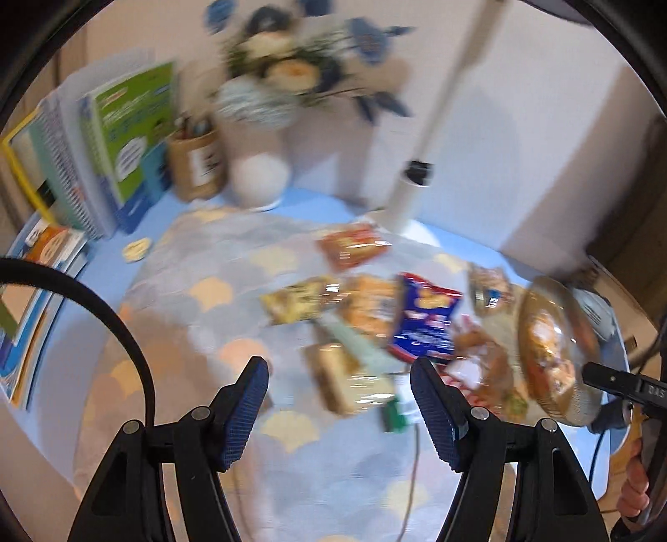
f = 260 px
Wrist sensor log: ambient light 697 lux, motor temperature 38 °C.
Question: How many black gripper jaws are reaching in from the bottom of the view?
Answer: Two

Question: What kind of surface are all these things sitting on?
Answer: They are on a light blue tabletop partly covered by a cloth with a scallop pattern.

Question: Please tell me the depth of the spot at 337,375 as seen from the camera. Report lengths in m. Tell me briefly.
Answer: 0.236 meters or so.

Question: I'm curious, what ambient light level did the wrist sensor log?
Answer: The wrist sensor logged an ambient light level of 697 lux.

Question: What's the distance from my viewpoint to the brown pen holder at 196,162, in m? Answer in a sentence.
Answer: The brown pen holder at 196,162 sits about 0.326 meters away.

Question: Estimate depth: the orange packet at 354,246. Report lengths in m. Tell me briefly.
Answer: 0.318 meters.

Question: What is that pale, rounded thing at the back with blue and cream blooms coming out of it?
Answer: A vase of flowers

